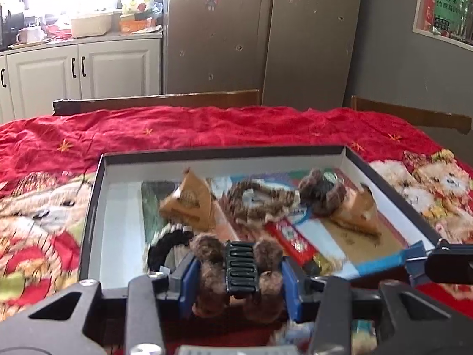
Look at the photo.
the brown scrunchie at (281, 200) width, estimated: 7 centimetres
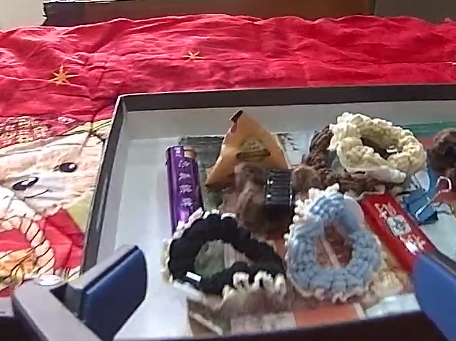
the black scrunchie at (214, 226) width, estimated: 5 centimetres
